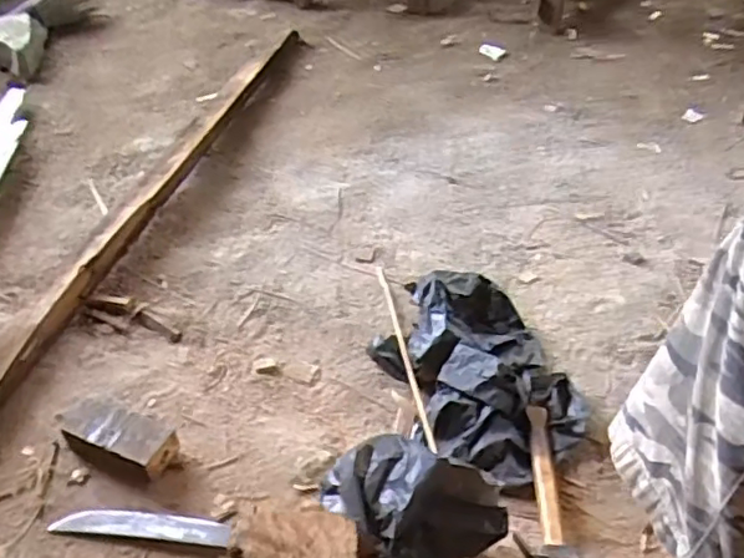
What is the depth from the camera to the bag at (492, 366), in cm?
98.4
